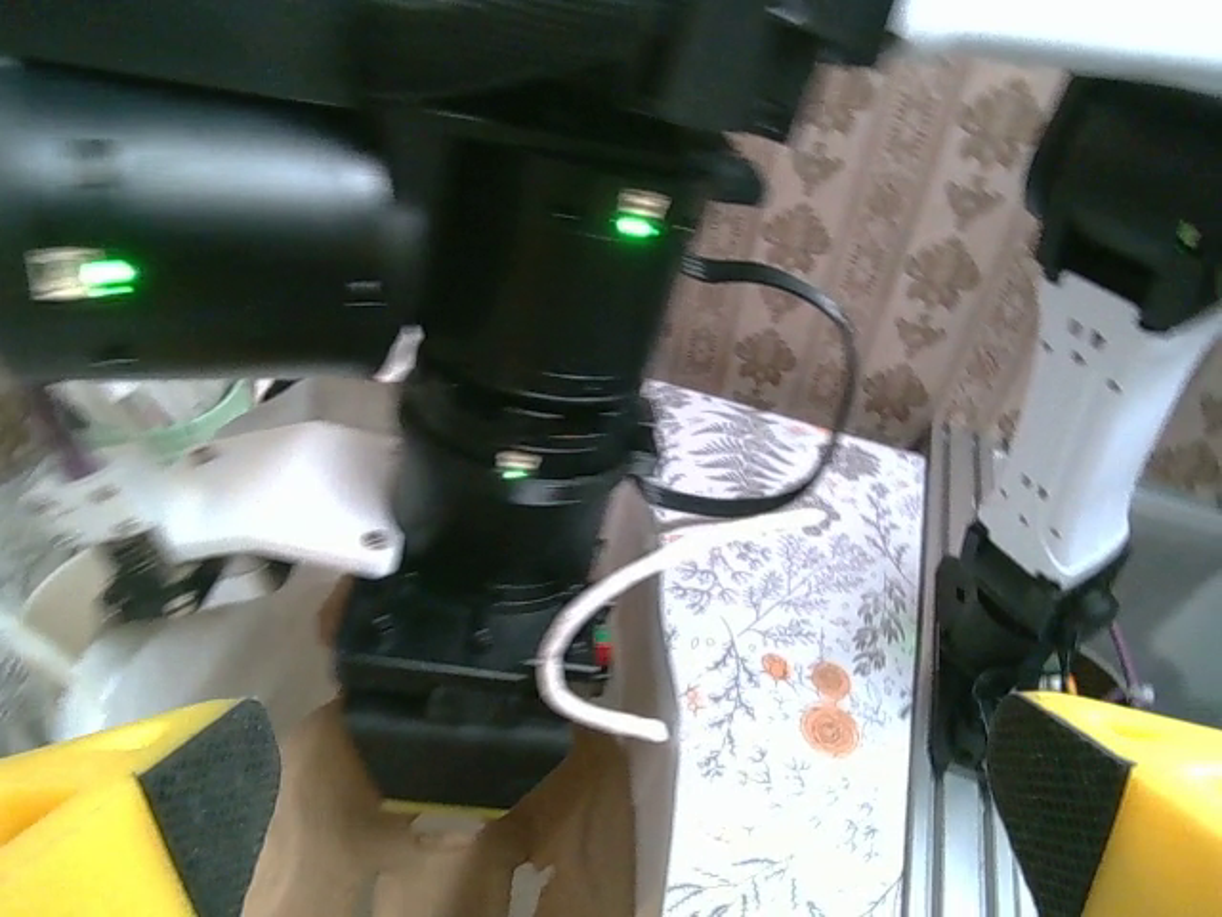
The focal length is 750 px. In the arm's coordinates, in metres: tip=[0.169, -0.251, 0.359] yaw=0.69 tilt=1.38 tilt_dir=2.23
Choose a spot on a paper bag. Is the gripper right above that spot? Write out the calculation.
Paper bag: at (579, 849)
Spot straight below the gripper: below the image
Offset right in the image ≈ -0.001 m
Offset up in the image ≈ 0.047 m
Image right, in the arm's axes = (cos(yaw), sin(yaw)) = (cos(0.69), sin(0.69)) = (0.771, 0.637)
Image up, in the arm's axes = (-sin(yaw), cos(yaw)) = (-0.637, 0.771)
Move = offset right * image right + offset up * image up = -0.001 * (0.771, 0.637) + 0.047 * (-0.637, 0.771) = (-0.031, 0.036) m
Target = tip + move = (0.169, -0.251) + (-0.031, 0.036) = (0.138, -0.215) m
Distance to move = sqrt((-0.031)^2 + 0.036^2) = 0.048 m
Lined up (within 0.02 m)? 0.048 >= 0.02, so no
